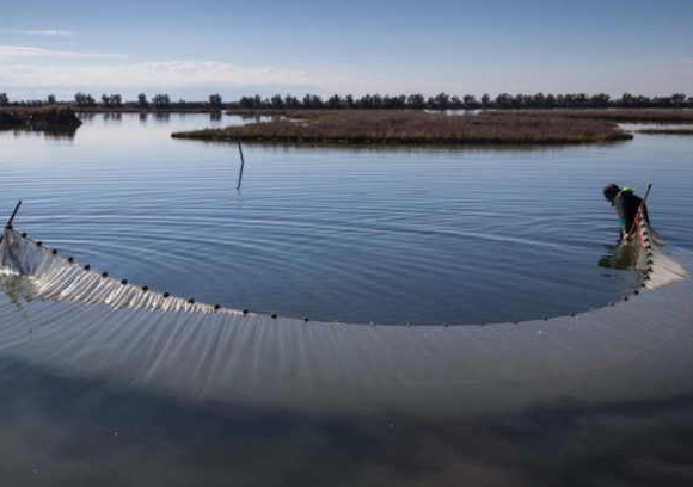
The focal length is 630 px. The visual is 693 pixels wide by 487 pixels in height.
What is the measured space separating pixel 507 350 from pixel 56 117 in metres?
82.8

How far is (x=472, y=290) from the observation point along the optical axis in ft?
39.2

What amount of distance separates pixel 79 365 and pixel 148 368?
36.4 inches

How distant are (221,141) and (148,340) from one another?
148 feet

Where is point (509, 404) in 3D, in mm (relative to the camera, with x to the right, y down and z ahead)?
(1778, 1752, 6909)

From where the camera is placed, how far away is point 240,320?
8763 mm

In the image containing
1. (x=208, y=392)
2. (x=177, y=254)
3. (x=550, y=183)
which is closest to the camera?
(x=208, y=392)

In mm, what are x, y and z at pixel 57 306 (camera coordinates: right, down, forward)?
(-4502, 979, 9794)

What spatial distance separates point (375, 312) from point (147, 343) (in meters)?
3.94

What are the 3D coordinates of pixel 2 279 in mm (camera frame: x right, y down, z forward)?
(-6227, 661, 11364)

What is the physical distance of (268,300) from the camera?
11.3m

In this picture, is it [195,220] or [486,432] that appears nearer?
[486,432]

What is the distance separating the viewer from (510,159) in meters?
36.4

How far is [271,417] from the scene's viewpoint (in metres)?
6.62

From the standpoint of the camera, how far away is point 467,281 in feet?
41.3

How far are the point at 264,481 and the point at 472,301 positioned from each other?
658cm

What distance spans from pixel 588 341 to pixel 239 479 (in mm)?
5237

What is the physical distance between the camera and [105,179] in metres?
28.1

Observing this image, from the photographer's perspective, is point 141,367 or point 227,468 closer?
point 227,468

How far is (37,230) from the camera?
17.5 m

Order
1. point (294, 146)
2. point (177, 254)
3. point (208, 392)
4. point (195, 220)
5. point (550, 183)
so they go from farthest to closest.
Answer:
1. point (294, 146)
2. point (550, 183)
3. point (195, 220)
4. point (177, 254)
5. point (208, 392)

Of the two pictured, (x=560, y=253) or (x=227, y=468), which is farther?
(x=560, y=253)

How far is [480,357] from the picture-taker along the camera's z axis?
805 centimetres
